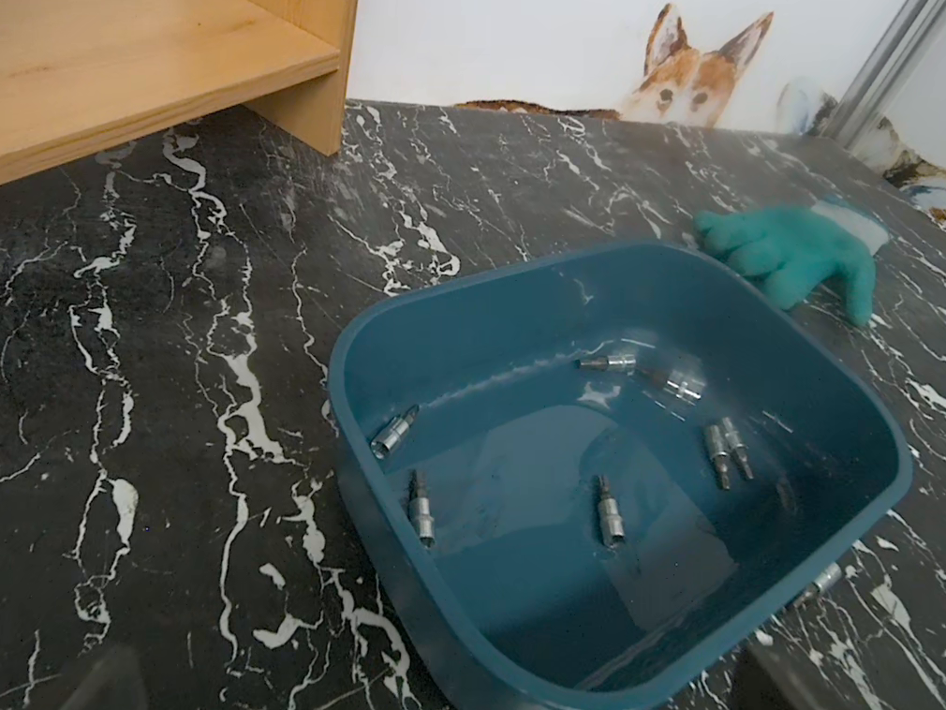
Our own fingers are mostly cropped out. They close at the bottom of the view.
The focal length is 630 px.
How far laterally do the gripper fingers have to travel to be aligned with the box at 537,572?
4.0 centimeters to the right
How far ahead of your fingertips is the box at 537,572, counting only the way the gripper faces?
Approx. 12.9 centimeters
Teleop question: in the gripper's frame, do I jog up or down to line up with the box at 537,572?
Down
